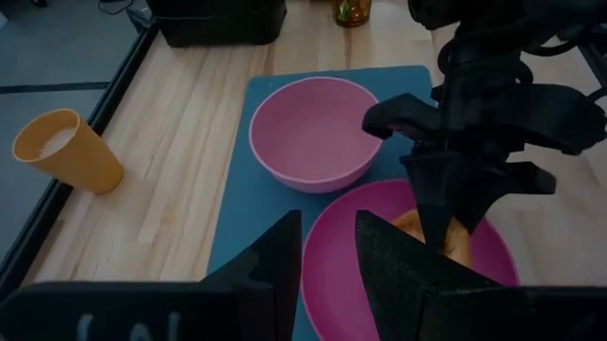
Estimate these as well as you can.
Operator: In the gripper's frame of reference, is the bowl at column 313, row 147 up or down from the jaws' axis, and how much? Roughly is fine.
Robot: Down 5 cm.
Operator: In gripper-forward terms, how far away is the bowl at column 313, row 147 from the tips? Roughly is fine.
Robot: About 29 cm.
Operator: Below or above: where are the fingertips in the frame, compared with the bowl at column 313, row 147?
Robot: Below.
